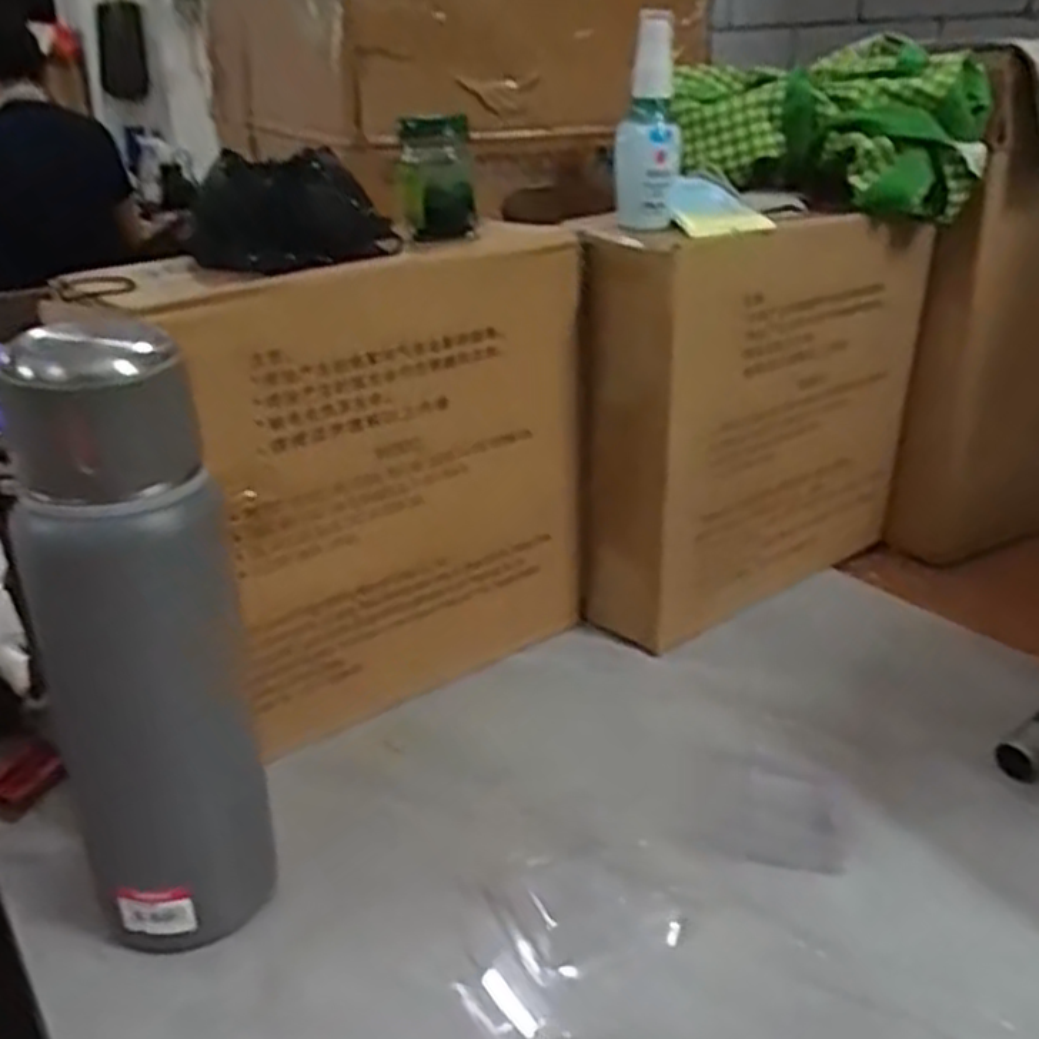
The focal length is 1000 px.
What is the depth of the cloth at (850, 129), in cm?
69.4
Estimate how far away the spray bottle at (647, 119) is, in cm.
60.6
